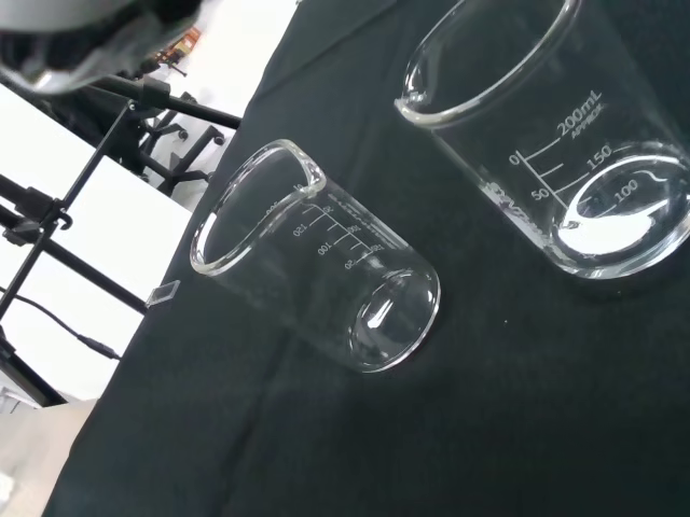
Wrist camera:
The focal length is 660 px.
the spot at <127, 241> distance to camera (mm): 2037
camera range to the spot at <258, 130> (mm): 625
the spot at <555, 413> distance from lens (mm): 225
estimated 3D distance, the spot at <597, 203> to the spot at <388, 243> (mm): 116
